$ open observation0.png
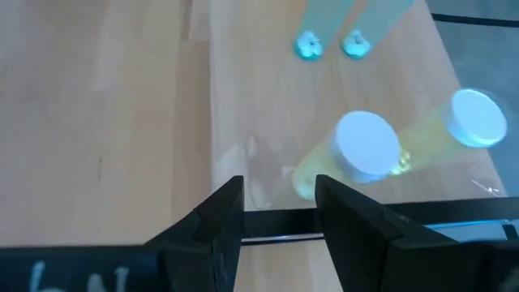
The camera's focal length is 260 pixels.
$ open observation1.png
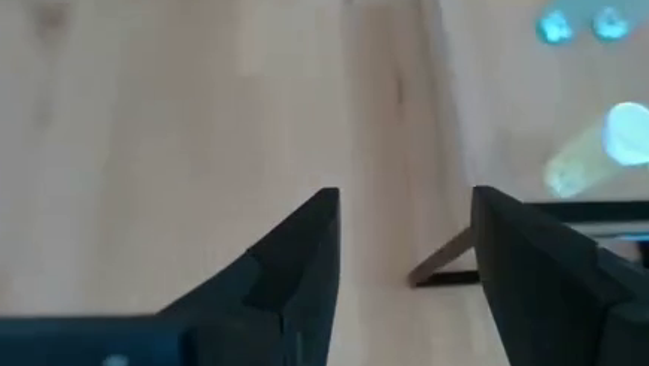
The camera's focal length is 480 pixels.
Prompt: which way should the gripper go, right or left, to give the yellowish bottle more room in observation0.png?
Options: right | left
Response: left

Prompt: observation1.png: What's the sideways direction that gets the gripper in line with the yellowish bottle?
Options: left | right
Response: right

